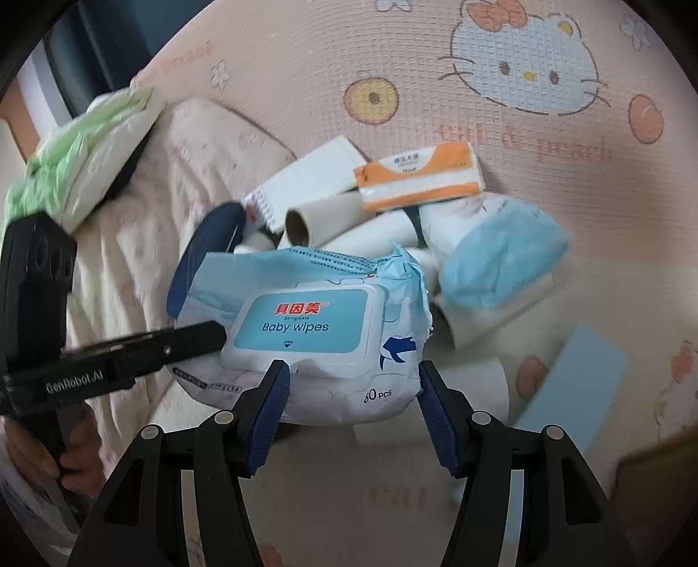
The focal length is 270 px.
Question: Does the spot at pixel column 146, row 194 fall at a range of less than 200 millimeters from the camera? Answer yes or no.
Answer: no

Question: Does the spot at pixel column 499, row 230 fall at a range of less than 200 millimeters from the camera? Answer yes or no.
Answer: yes

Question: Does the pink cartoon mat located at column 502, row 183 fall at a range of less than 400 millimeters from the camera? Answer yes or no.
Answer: yes

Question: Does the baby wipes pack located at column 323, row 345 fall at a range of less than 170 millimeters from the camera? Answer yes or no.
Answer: yes

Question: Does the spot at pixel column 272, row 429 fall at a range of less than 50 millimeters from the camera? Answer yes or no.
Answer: no

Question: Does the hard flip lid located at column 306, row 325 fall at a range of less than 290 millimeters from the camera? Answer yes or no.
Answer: yes

